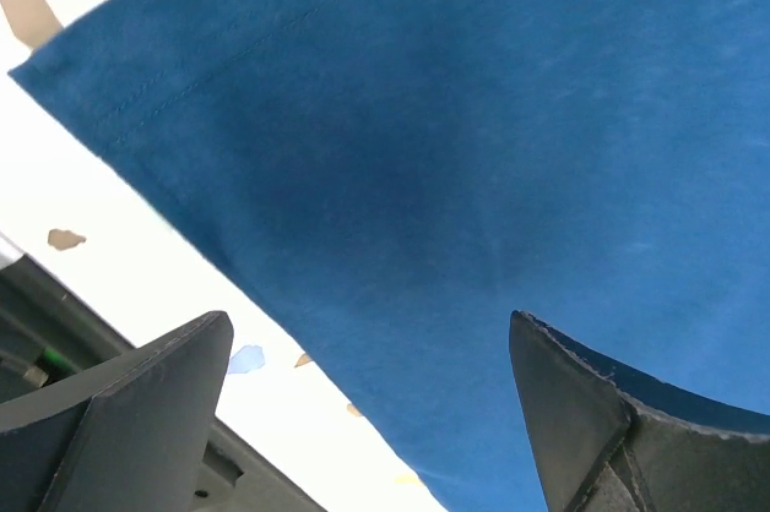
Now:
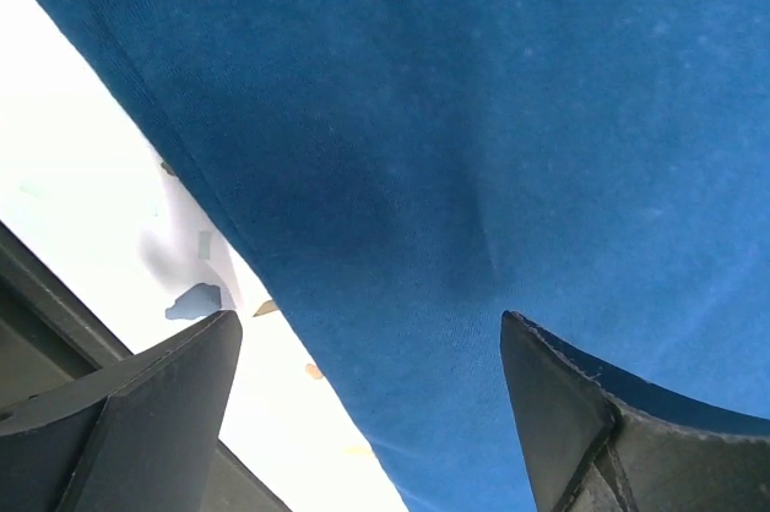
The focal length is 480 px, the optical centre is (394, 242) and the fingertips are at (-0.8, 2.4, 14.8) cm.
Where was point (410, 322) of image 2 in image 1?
[430, 362]
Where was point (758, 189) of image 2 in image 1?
[757, 206]
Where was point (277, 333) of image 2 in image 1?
[316, 382]
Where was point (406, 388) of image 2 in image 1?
[439, 421]
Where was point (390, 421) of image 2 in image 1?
[431, 452]
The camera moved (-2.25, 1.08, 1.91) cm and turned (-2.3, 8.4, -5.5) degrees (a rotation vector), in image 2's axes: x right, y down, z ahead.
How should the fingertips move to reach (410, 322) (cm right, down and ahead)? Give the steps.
Same point in image 1: (430, 362)
Lens distortion: small
Without the rotation = (430, 362) rotated by (2.3, -8.4, 5.5) degrees = (349, 341)
Shift in x = 349 − 410 = -61 px
Pixels from centre = 349 − 394 = -45 px
Depth = (focal length × move right − pixels from centre × move ahead) / shift = (480 × (-2.25) − (-45) × 1.91) / (-61) = (-1080 − (-85.95)) / (-61) = -994.05 / (-61) = 16.3 cm
Right of the camera = (x − centre x) × depth / focal length = (410 − 394) × 16.3 / 480 = 0.5 cm
Down from the camera = (y − centre y) × depth / focal length = (322 − 242) × 16.3 / 480 = 2.7 cm
Offset = (right, down, depth) − fingertips = (0.5, 2.7, 16.3) − (-0.8, 2.4, 14.8) = (1.3, 0.3, 1.5) cm
Would the fingertips close on that exact spot? maybe
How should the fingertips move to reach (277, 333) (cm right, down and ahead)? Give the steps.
Same point in image 1: (316, 382)
Lens distortion: small
Without the rotation = (316, 382) rotated by (2.3, -8.4, 5.5) degrees = (230, 354)
Shift in x = 230 − 277 = -47 px
Pixels from centre = 230 − 394 = -164 px
Depth = (focal length × move right − pixels from centre × move ahead) / shift = (480 × (-2.25) − (-164) × 1.91) / (-47) = (-1080 − (-313.24)) / (-47) = -766.76 / (-47) = 16.3 cm
Right of the camera = (x − centre x) × depth / focal length = (277 − 394) × 16.3 / 480 = -4.0 cm
Down from the camera = (y − centre y) × depth / focal length = (333 − 242) × 16.3 / 480 = 3.1 cm
Offset = (right, down, depth) − fingertips = (-4.0, 3.1, 16.3) − (-0.8, 2.4, 14.8) = (-3.2, 0.7, 1.5) cm
Would the fingertips close on that exact spot? maybe
